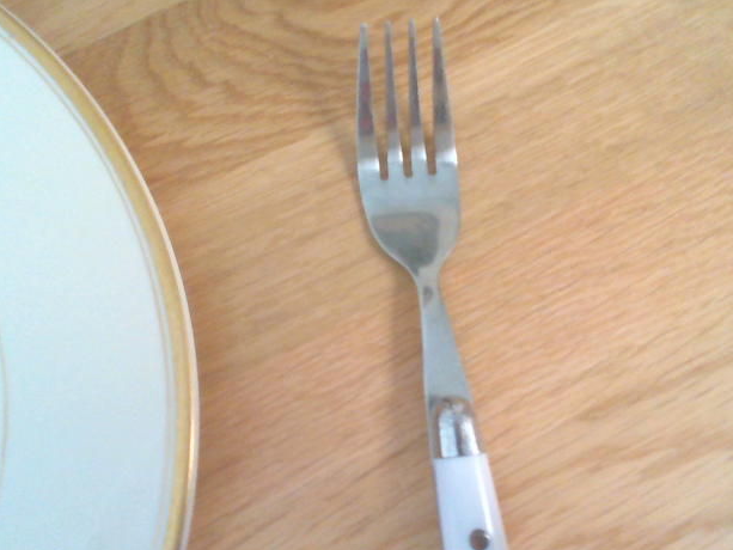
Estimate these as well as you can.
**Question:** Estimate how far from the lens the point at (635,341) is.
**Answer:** ~19.6 cm

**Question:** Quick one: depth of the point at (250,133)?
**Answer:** ~20.2 cm

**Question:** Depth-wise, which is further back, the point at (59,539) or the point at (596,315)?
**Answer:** the point at (596,315)

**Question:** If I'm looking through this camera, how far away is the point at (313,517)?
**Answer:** ~18.1 cm

